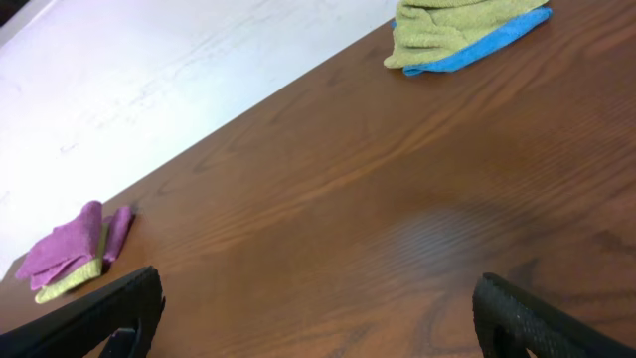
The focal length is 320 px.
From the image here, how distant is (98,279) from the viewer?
2.043 feet

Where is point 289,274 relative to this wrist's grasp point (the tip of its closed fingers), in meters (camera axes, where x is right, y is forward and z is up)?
(-0.031, 0.301, -0.085)

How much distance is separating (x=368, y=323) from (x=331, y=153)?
253mm

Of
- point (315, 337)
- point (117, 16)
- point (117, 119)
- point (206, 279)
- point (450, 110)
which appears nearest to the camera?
point (315, 337)

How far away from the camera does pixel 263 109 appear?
2.252ft

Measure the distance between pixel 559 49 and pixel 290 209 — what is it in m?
0.396

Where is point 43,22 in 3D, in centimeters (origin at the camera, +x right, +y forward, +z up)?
(-51.1, 60.1, 29.1)

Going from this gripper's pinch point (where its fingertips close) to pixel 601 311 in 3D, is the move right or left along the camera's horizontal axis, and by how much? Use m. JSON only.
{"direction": "right", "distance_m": 0.209}

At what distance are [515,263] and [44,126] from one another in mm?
925

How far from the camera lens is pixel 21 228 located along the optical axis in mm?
897

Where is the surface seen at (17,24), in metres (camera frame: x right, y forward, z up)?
(-0.557, 0.600, 0.286)

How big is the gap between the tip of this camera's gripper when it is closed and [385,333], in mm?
241

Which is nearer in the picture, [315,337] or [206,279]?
[315,337]

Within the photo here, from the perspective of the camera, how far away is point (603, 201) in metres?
0.272

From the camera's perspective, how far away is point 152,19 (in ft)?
2.017

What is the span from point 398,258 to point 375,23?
20.16 inches

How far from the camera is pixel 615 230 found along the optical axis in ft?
0.842

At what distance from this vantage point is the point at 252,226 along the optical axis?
483mm

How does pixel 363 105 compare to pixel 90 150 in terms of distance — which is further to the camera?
pixel 90 150

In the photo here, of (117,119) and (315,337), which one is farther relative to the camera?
(117,119)

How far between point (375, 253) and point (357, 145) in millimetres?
175

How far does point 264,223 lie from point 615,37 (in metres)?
0.482

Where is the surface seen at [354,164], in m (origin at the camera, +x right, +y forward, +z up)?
(0.055, 0.451, 0.018)

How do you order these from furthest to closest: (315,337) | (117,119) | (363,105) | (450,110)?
1. (117,119)
2. (363,105)
3. (450,110)
4. (315,337)

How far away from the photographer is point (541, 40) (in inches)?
16.14

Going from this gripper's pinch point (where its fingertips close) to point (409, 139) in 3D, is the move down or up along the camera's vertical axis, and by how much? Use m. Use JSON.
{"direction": "up", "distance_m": 0.084}

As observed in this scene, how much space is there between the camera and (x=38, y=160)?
2.542 feet
